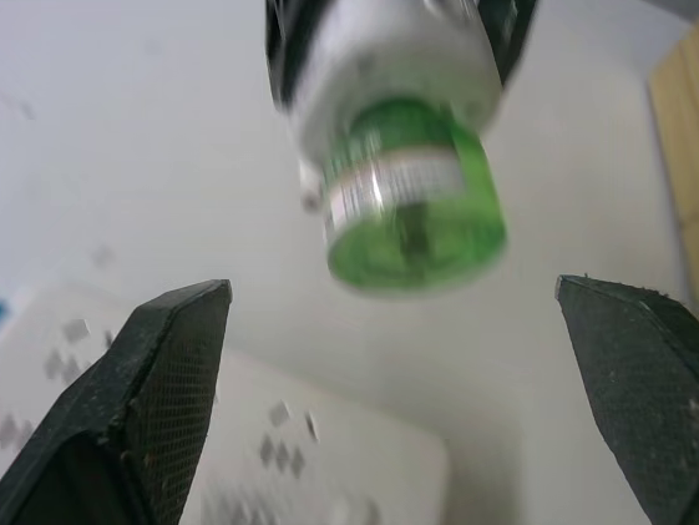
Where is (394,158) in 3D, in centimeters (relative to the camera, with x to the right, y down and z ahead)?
(1.1, -2.5, 12.1)

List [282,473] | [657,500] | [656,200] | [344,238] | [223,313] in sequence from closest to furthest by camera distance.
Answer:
[657,500], [223,313], [344,238], [282,473], [656,200]

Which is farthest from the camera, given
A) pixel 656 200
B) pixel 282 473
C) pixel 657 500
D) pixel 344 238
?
pixel 656 200

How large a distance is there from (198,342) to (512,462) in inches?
8.22

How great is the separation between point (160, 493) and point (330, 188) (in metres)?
0.083

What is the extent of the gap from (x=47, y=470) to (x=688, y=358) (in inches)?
3.19

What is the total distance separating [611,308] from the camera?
84mm

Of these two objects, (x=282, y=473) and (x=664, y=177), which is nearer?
(x=282, y=473)

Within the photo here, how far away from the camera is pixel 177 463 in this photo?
0.075m

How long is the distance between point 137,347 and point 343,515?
0.487 ft

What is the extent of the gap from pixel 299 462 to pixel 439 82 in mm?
148

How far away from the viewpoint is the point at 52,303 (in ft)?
0.646

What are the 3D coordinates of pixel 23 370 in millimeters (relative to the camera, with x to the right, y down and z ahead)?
(-120, 40, 183)

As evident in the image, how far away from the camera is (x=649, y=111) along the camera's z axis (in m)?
0.489

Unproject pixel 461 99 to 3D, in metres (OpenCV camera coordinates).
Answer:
(0.030, -0.044, 0.133)

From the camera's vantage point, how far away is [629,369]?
0.078 meters

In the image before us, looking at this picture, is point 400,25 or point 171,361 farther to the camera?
point 400,25

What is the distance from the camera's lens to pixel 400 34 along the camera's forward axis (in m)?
0.117

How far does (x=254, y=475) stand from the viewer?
0.615 ft

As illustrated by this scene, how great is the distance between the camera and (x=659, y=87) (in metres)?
0.498

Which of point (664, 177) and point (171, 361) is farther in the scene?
point (664, 177)

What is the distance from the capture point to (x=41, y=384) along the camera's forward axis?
7.16 inches
